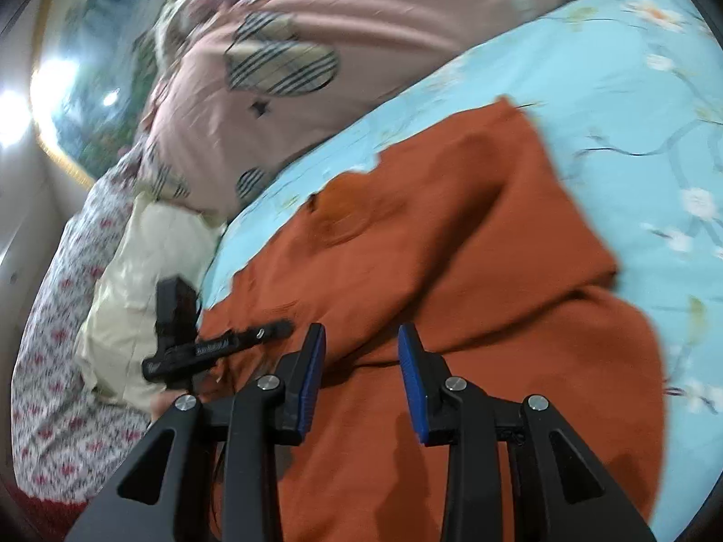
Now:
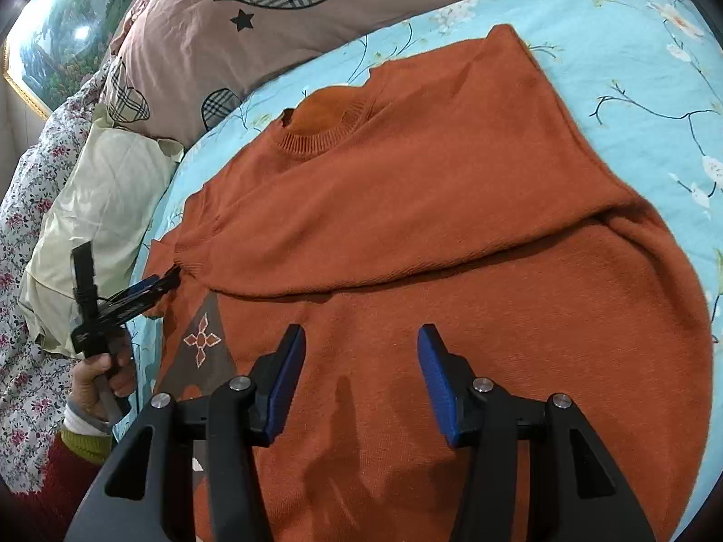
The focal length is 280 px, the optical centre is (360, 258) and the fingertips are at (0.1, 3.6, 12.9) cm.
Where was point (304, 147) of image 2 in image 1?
[329, 233]
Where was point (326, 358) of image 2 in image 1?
[352, 415]
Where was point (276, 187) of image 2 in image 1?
[309, 270]
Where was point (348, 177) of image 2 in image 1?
[365, 261]
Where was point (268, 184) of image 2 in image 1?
[301, 267]
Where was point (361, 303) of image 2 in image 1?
[378, 373]
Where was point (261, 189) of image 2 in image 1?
[297, 271]
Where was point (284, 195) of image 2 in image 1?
[315, 276]
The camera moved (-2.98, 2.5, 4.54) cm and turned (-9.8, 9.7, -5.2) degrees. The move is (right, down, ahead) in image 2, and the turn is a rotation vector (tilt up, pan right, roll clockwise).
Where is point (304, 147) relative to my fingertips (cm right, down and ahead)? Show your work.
In image 1: (329, 233)
Lens distortion: too large to triangulate
Depth ≈ 28.9 cm
Right of the camera ≈ -6.2 cm
Down from the camera ≈ -12.3 cm
From the fingertips = (right, down, depth) − fingertips = (-6.2, -12.3, 28.9) − (0.1, 3.6, 12.9) = (-6.3, -15.9, 16.0) cm
Would closing now pinch that exact spot? no
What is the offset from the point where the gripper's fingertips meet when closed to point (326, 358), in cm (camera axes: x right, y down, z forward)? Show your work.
In image 1: (352, 415)
Lens distortion: large, but it mostly cancels out here
Corrected for the turn = (352, 415) rotated by (9.8, -9.7, 5.2) degrees = (295, 356)
Disparity in x = 295 − 326 = -31 px
Pixels from centre = 295 − 360 = -65 px
Depth = (focal length × move right − pixels from centre × move ahead) / disparity = (280 × (-2.98) − (-65) × 4.54) / (-31) = (-834.4 − (-295.1)) / (-31) = -539.3 / (-31) = 17.4 cm
Right of the camera ≈ -2.2 cm
Down from the camera ≈ 6.5 cm
From the fingertips = (right, down, depth) − fingertips = (-2.2, 6.5, 17.4) − (0.1, 3.6, 12.9) = (-2.3, 2.9, 4.5) cm
Would closing now pinch that exact spot? no
